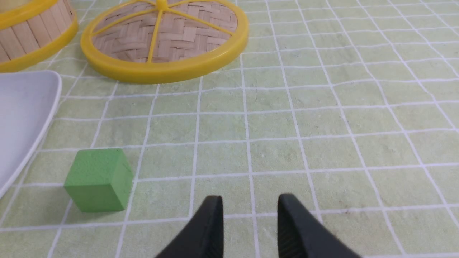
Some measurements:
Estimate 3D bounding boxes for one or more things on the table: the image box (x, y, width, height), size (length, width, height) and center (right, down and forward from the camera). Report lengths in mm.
- green cube: [64, 149, 69, 63]; [35, 33, 35]; [-95, 41, 249] mm

